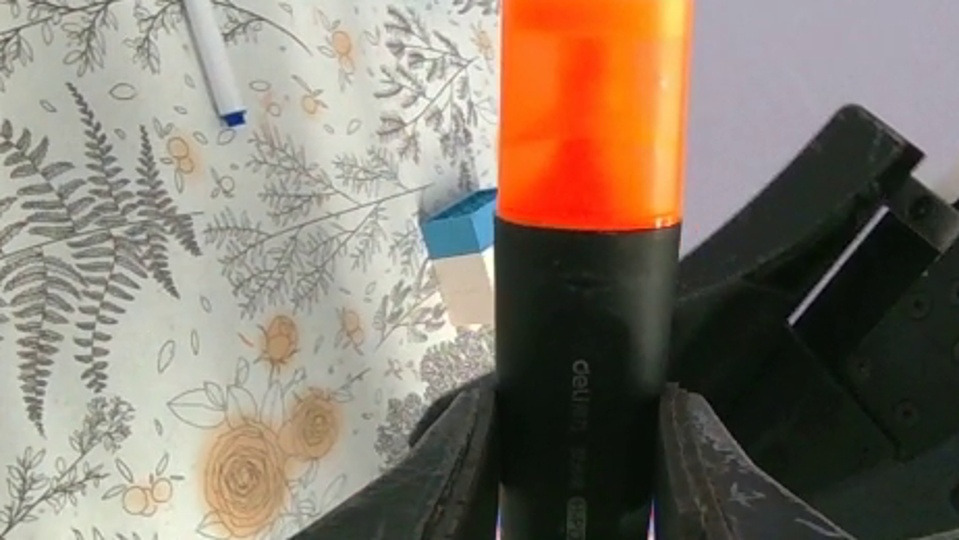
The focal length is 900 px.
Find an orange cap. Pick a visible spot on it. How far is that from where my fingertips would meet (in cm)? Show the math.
Where the fingertips would meet: pixel (587, 412), depth: about 14.9 cm
Orange cap: pixel (592, 40), depth: about 11.6 cm
Ahead = object depth - fingertip depth = 11.6 - 14.9 = -3.3 cm
Right of the fingertips: about 0.1 cm
Down from the fingertips: about -5.2 cm
Distance = sqrt(ahead^2 + right^2 + down^2) = sqrt((-3.3)^2 + 0.1^2 + (-5.2)^2) = 6.2 cm
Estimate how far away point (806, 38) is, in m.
0.61
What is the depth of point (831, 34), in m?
0.60
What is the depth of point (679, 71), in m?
0.12
